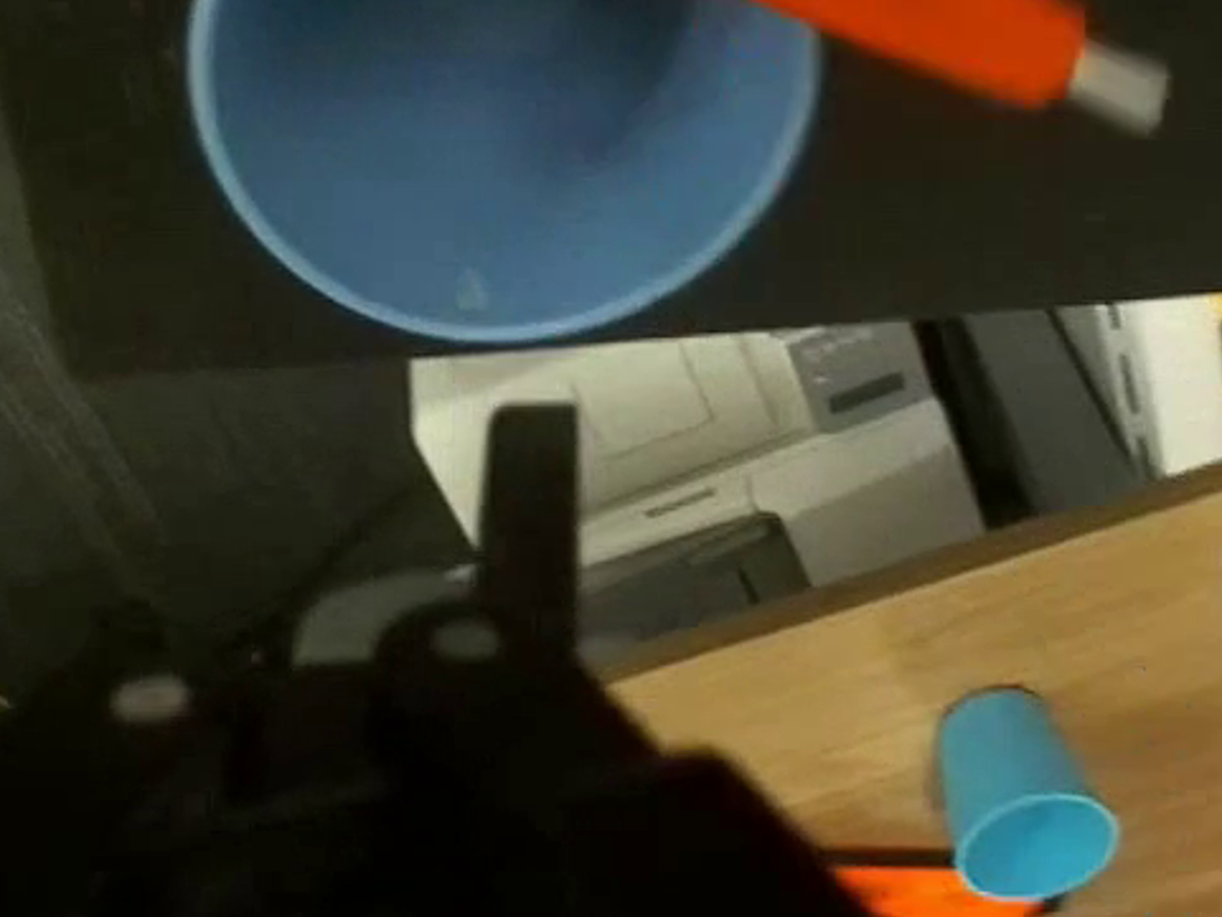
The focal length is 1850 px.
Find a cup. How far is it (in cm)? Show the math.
Position in the image: (1030, 829)
Opposite edges: (951, 707), (1066, 893)
Size in the image = √((1066 - 951)² + (893 - 707)²) = 219 px
Actual size ≈ 10.9 cm
Distance = focal length × actual size / size in the image = 1850 × 10.9 / 219 = 92.1 cm
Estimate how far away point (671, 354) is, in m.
1.477
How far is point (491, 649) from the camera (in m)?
0.122
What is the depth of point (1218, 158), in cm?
45.7
